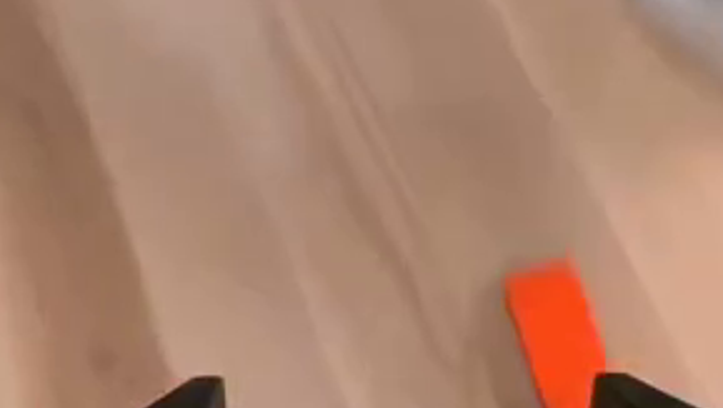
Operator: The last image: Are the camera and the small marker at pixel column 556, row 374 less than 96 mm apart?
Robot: No
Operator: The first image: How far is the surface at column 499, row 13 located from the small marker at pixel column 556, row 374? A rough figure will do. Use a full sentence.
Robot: As the crow flies, the surface at column 499, row 13 to the small marker at pixel column 556, row 374 is 121 mm.
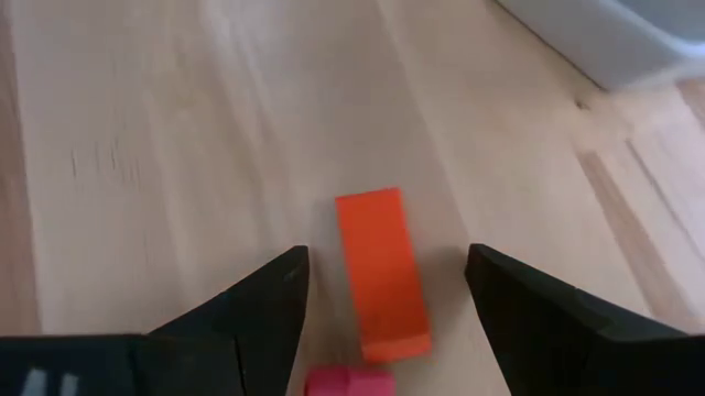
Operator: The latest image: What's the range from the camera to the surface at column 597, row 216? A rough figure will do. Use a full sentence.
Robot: The camera depth at the surface at column 597, row 216 is 105 mm.
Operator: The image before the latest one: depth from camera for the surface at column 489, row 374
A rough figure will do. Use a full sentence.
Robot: The picture puts the surface at column 489, row 374 at a depth of 227 mm.
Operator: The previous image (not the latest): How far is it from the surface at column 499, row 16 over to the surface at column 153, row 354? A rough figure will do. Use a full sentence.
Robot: The surface at column 499, row 16 and the surface at column 153, row 354 are 155 mm apart.
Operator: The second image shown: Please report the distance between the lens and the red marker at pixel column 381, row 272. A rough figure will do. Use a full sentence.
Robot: The estimated depth of the red marker at pixel column 381, row 272 from the camera is 99 mm.
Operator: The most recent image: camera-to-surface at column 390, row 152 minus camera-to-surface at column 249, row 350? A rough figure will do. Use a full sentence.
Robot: The distance from the camera to the surface at column 390, row 152 exceeds that to the surface at column 249, row 350 by 49 mm.
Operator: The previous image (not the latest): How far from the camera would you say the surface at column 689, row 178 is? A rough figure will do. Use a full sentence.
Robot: The picture puts the surface at column 689, row 178 at a depth of 245 mm.
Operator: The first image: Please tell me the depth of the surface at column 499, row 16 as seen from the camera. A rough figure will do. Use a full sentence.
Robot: The surface at column 499, row 16 sits 274 mm from the camera.
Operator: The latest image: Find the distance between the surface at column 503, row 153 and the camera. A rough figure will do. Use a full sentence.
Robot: The depth of the surface at column 503, row 153 is 110 mm.
